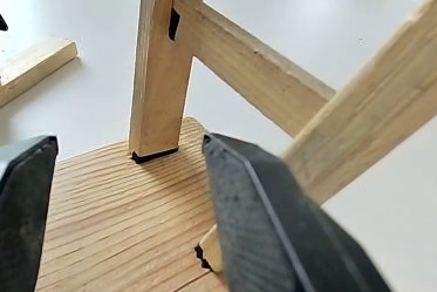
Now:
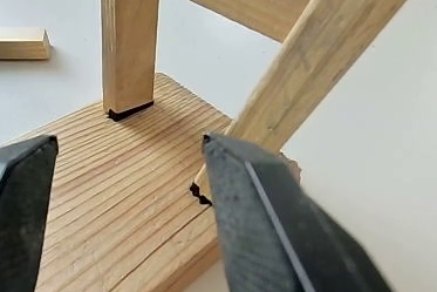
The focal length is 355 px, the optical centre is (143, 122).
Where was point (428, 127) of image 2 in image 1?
out of view
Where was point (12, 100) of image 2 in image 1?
[53, 122]
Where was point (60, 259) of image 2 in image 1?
out of view
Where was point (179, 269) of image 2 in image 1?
out of view
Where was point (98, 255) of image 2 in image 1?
out of view
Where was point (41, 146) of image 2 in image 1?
on the gripper
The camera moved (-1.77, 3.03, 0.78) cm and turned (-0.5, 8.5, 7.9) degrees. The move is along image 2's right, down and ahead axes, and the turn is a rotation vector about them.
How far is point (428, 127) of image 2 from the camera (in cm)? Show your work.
In image 1: out of view, so can't triangulate
Estimated depth ≈ 27.2 cm
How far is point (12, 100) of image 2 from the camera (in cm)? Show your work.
In image 1: (53, 122)
Lens distortion: small
Corrected for the turn = (53, 122) rotated by (0.5, -8.5, -7.9) degrees = (-5, 136)
Disparity in y = 136 - 100 = 36 px
Pixels from centre = 136 - 122 = 14 px
Depth = (focal length * move down - pixels from centre * move ahead) / disparity = (355 * 3.03 - 14 * 0.78) / 36 = (1075.65 - 10.92) / 36 = 1064.73 / 36 = 29.6 cm
